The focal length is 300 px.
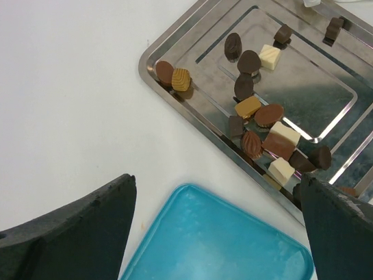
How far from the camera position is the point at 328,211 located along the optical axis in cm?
10.3

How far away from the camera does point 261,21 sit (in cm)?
41.4

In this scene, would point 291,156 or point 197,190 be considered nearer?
point 291,156

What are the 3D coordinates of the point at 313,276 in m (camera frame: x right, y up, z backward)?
(0.140, -0.150, -0.309)

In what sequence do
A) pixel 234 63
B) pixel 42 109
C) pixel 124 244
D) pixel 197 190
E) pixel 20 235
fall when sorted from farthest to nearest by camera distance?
pixel 42 109 > pixel 234 63 > pixel 197 190 > pixel 124 244 > pixel 20 235

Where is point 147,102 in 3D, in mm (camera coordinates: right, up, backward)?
(-52, 52, -419)

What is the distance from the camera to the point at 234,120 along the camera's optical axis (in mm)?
366

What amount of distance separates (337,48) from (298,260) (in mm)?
276

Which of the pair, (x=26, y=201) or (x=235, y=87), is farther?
(x=26, y=201)

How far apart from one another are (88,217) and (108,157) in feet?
1.048

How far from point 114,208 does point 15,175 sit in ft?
1.230

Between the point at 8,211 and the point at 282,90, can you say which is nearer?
the point at 282,90

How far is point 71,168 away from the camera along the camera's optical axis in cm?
41.7

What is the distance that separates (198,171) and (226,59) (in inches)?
6.31

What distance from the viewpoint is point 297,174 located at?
1.099 ft

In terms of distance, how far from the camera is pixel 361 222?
79mm

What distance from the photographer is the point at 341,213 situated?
3.58 inches

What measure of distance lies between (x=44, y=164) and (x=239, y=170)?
0.268 meters

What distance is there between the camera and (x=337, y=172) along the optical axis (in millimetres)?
333

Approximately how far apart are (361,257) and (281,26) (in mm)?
388

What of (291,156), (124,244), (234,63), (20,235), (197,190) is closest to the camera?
(20,235)

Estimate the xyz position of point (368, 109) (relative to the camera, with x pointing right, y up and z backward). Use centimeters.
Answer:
(22.7, 3.9, -34.6)

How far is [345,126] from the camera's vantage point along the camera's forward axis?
346 millimetres
